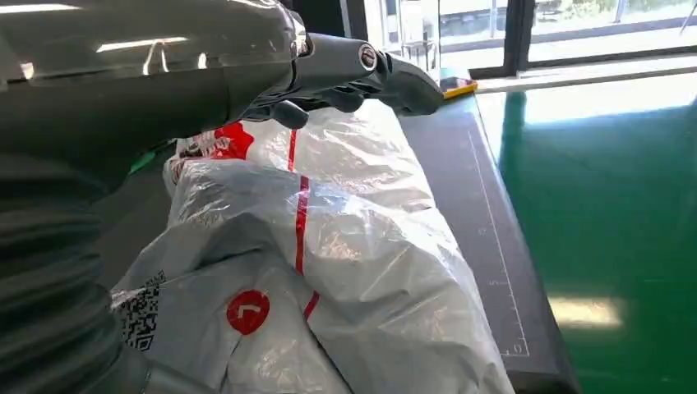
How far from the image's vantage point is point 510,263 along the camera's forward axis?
0.181 meters

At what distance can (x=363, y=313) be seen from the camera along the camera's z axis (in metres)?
0.118

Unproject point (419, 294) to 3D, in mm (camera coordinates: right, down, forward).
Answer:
(21, 32, 116)

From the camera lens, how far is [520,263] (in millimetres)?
178

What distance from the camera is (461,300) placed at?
11.5 centimetres

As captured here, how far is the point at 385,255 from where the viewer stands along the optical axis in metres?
0.123

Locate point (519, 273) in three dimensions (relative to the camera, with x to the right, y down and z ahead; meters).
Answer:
(0.082, 0.037, 0.173)

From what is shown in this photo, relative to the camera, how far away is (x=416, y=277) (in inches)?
4.66

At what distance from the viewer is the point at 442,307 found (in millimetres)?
114

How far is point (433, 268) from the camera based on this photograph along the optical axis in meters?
0.120

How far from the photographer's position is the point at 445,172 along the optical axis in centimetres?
28.6
